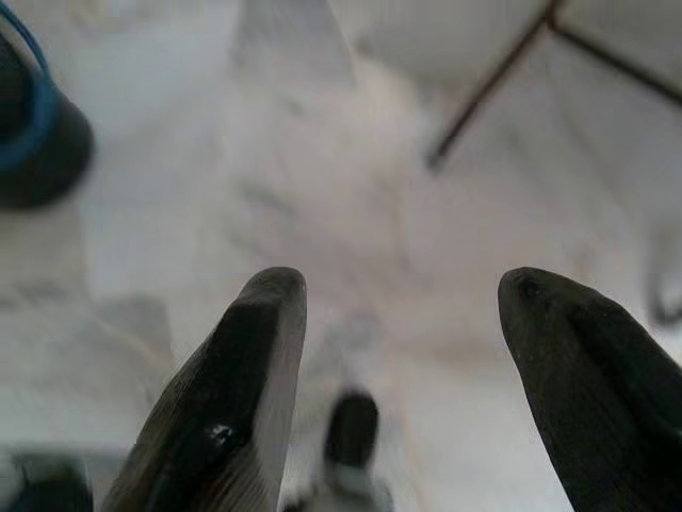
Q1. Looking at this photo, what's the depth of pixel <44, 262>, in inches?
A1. 30.0 in.

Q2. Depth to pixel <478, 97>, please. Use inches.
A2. 26.3 in.

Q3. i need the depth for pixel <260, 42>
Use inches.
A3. 30.6 in.

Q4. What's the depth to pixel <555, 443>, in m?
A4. 0.076 m.

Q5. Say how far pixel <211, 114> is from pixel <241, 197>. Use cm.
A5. 18.2 cm.

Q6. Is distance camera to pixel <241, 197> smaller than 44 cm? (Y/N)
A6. N.

